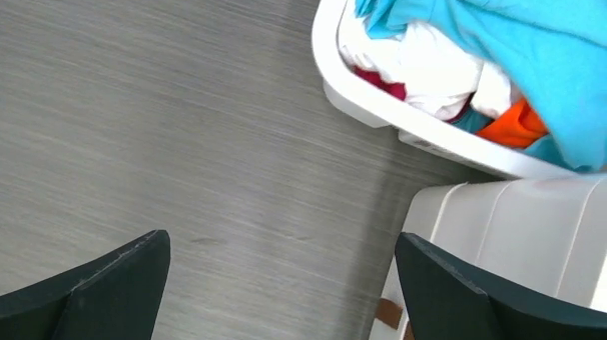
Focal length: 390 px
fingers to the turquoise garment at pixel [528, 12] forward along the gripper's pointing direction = 157 millimetres
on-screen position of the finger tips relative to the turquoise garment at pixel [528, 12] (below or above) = below
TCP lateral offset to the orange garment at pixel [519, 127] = 166 millimetres to the right
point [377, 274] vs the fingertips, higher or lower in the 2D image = lower
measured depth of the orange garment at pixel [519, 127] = 275 millimetres
